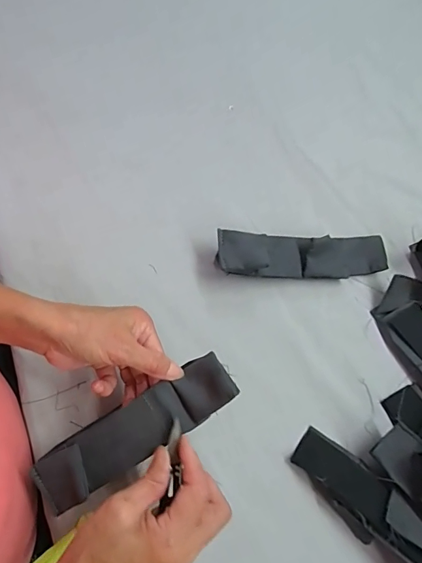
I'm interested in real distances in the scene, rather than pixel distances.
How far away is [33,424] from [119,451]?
0.107m

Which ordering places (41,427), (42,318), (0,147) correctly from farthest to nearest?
(0,147)
(41,427)
(42,318)

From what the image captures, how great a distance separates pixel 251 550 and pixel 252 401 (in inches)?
5.42

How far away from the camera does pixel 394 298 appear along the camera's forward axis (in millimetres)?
468

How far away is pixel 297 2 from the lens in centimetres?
59.2

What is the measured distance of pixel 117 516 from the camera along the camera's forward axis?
263mm

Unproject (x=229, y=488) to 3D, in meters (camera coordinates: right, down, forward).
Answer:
(0.014, 0.206, 0.397)

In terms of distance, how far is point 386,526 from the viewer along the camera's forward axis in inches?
14.47

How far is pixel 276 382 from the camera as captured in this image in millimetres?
432

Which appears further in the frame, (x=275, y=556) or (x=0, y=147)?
(x=0, y=147)

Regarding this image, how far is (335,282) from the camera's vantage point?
1.536 ft

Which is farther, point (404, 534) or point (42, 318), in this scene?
point (404, 534)

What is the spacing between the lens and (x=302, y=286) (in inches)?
18.06

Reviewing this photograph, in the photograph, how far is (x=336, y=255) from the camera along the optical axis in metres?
0.455

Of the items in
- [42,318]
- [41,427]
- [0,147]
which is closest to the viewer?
[42,318]

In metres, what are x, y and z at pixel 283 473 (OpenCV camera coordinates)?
(0.066, 0.190, 0.406)

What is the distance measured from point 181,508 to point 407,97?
589mm

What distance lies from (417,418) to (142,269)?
314mm

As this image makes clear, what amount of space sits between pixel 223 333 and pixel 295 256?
0.367ft

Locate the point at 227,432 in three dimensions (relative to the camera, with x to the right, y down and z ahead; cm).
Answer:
(1.1, 15.3, 40.6)

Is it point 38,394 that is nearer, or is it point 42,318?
point 42,318

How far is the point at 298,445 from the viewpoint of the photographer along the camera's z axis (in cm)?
41.1

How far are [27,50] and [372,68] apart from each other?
46.6 cm
